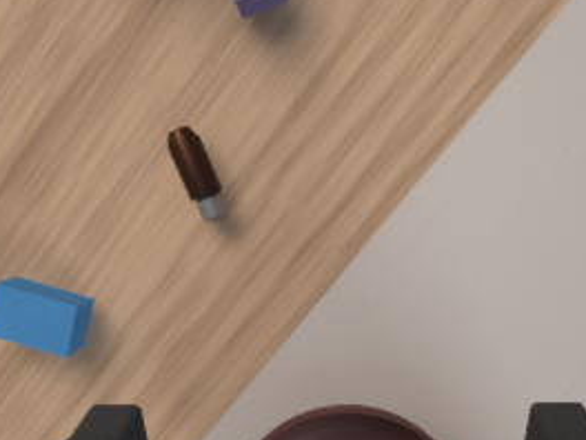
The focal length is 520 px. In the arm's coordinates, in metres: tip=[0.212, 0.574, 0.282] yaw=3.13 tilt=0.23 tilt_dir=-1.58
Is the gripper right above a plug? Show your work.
Plug: pixel (196, 174)
Going straight down, the gripper lands at: (333, 268)
Error right in the image ≈ -0.071 m
Error up in the image ≈ 0.052 m
Image right, in the arm's axes = (cos(yaw), sin(yaw)) = (cos(3.13), sin(3.13)) = (-1.000, 0.012)
Image up, in the arm's axes = (-sin(yaw), cos(yaw)) = (-0.012, -1.000)
Move = error right · image right + error up · image up = -0.071 · (-1.000, 0.012) + 0.052 · (-0.012, -1.000) = (0.070, -0.053) m
Target = tip + move = (0.212, 0.574) + (0.070, -0.053) = (0.282, 0.521) m
Distance to move = √(0.070² + (-0.053)²) = 0.088 m
Lined up (within 0.02 m)? 0.088 ≥ 0.02, so no
